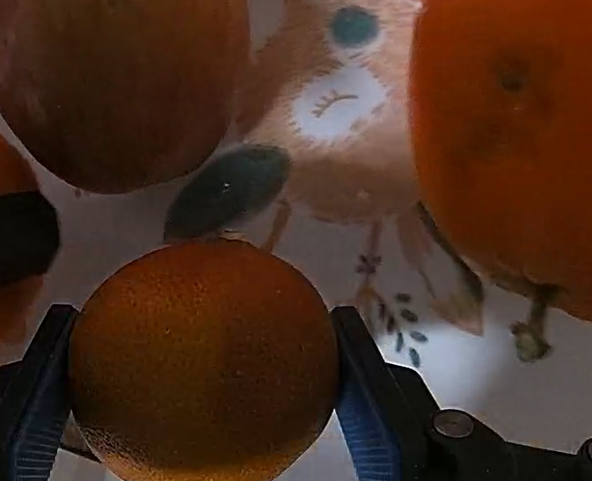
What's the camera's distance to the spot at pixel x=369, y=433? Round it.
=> Roughly 9 cm from the viewpoint.
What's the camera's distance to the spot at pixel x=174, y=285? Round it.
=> Roughly 10 cm from the viewpoint.
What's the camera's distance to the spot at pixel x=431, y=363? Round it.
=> Roughly 14 cm from the viewpoint.
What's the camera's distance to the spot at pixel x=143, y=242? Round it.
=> Roughly 15 cm from the viewpoint.
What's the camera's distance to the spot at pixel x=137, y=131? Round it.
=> Roughly 10 cm from the viewpoint.
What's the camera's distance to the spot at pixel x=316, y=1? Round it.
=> Roughly 14 cm from the viewpoint.
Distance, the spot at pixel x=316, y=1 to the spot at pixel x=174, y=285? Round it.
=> I'd say 9 cm.
